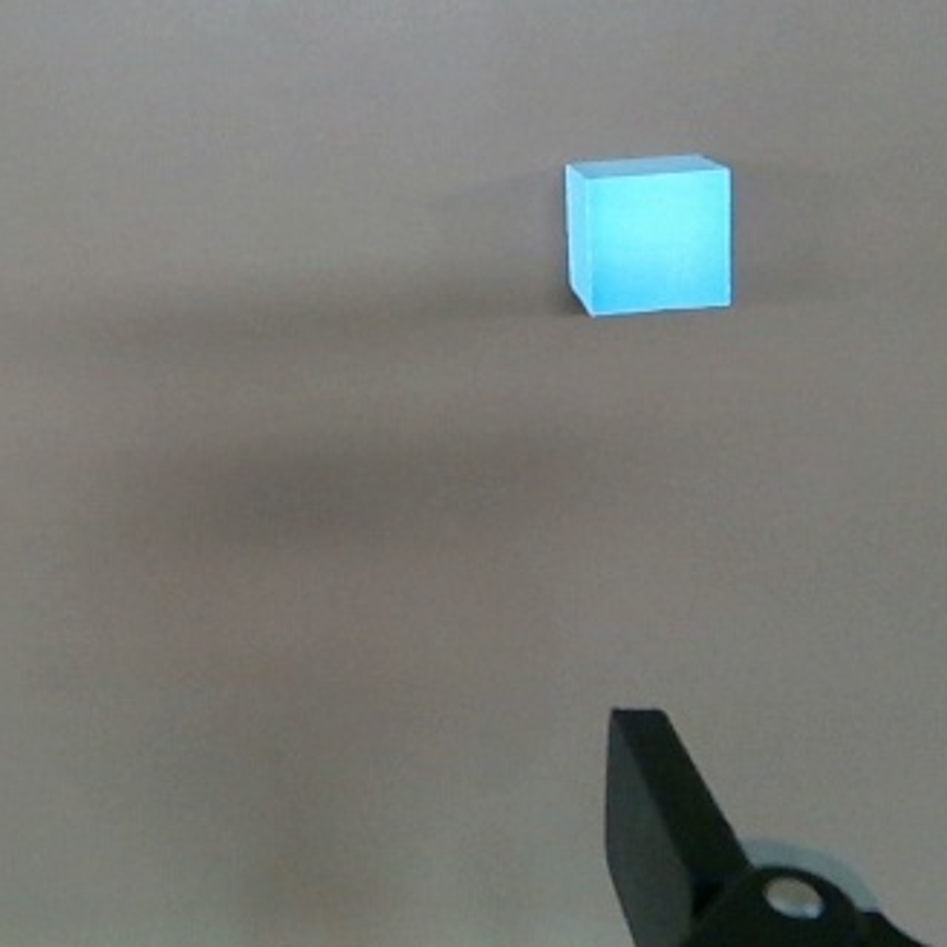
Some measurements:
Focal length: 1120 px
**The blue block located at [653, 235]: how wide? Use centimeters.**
7 centimeters.

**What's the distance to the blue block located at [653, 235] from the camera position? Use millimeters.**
484 millimeters.

